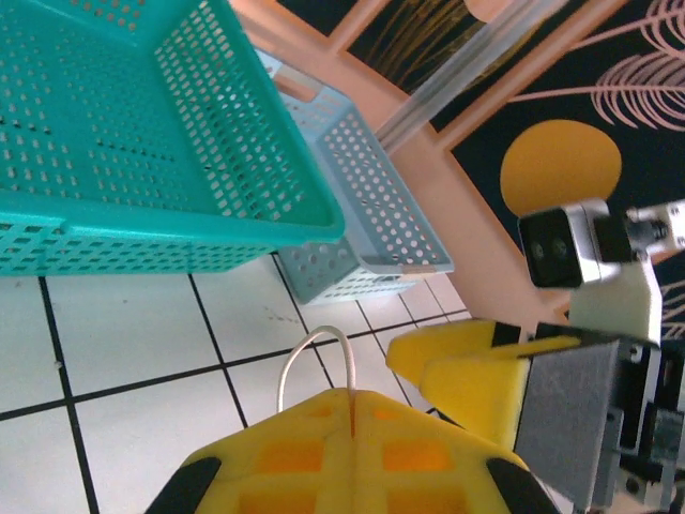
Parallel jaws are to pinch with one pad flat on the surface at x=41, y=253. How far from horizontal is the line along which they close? 15°
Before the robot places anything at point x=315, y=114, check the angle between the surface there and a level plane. 86°
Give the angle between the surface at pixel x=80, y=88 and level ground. 1°
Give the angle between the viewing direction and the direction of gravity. 61°
